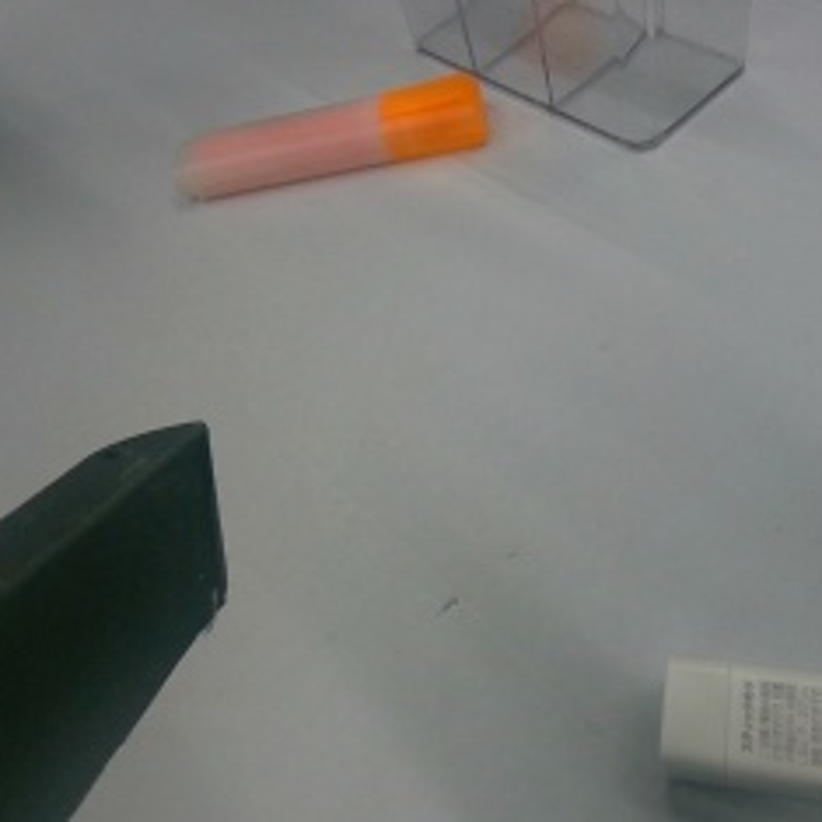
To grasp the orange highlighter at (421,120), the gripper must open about 2.1 centimeters.
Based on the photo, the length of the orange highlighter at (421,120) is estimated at 11.2 centimeters.
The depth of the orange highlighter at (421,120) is 26.3 centimeters.
